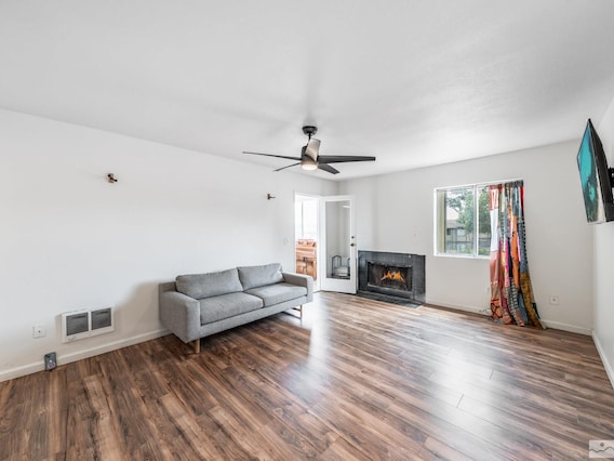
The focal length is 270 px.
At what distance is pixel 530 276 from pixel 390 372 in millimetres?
2621

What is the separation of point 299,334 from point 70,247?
2676 millimetres

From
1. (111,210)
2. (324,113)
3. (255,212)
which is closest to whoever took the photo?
(324,113)

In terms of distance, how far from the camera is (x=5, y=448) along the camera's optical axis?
177 cm

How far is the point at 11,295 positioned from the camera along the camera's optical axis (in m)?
2.59

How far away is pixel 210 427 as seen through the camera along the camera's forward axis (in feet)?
6.18

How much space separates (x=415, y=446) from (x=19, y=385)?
10.8 feet

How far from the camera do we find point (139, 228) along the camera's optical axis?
334cm

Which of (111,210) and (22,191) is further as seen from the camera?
(111,210)

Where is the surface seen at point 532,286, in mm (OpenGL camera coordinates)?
(3102, -766, -3559)

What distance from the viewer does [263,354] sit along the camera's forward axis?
116 inches

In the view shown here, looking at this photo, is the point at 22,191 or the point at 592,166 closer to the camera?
the point at 592,166

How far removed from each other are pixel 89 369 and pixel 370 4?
374 cm

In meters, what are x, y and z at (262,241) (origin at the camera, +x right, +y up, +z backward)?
(-0.75, -0.20, -4.64)

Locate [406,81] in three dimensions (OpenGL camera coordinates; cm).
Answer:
(75, 110, -196)

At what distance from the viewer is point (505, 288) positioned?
3655 millimetres

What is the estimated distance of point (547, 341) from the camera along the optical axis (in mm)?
3039

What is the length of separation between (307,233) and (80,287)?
5204mm

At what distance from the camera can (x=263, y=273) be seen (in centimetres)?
424

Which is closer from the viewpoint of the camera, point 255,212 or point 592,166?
point 592,166

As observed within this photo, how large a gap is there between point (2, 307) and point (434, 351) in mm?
4204

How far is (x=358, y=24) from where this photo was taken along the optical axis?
1.44m

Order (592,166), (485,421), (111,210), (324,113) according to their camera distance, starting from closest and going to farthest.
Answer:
(592,166) → (485,421) → (324,113) → (111,210)
